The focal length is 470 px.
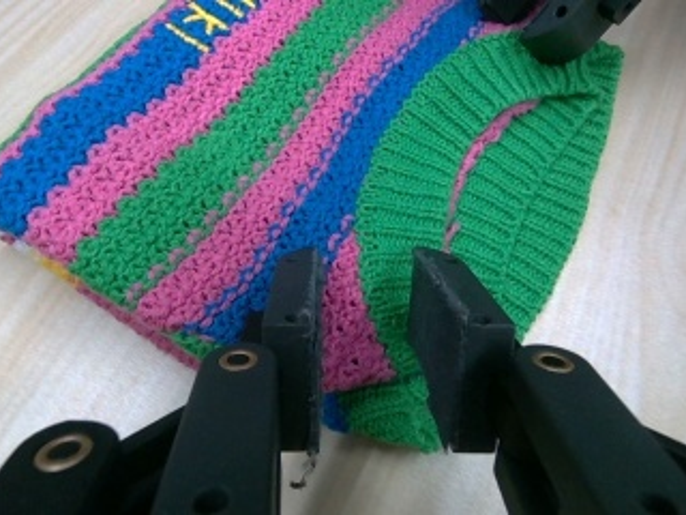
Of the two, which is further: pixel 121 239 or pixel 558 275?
pixel 558 275

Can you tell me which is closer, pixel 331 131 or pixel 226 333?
pixel 226 333

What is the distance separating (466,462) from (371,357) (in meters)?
0.037

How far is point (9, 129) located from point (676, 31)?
228 millimetres

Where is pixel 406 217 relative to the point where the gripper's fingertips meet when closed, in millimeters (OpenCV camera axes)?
(8, -15, -7)

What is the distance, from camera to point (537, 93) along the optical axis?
0.434 feet

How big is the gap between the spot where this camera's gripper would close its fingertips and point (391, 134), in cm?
3.8

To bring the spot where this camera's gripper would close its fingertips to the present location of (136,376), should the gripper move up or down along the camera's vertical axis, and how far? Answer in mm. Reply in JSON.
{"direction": "down", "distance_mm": 23}

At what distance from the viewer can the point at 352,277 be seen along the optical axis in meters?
0.100

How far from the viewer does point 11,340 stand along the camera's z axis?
0.113m

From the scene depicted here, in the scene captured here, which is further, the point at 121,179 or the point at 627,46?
the point at 627,46

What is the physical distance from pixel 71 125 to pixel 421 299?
0.082 meters

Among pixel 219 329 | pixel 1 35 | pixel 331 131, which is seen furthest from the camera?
pixel 1 35

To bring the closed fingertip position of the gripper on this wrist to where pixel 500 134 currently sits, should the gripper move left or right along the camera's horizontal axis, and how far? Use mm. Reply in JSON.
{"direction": "right", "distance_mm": 36}

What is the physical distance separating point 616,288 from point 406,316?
68 millimetres

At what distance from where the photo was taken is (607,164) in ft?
0.474

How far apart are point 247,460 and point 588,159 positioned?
126 millimetres

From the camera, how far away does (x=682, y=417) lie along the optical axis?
0.115 meters

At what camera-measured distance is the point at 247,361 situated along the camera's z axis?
0.068 metres

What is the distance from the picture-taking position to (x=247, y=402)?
5.8 centimetres

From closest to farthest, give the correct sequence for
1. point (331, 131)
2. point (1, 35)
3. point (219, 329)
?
point (219, 329)
point (331, 131)
point (1, 35)

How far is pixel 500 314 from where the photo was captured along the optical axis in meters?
0.072

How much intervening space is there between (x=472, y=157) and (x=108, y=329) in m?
0.103

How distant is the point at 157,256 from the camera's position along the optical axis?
92 mm

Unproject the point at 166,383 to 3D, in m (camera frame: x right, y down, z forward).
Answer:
(-0.043, 0.031, 0.112)

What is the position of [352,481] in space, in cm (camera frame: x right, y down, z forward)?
(0.2, 5.1, 10.6)

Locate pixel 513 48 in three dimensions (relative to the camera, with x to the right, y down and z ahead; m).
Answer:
(0.048, -0.060, 0.134)
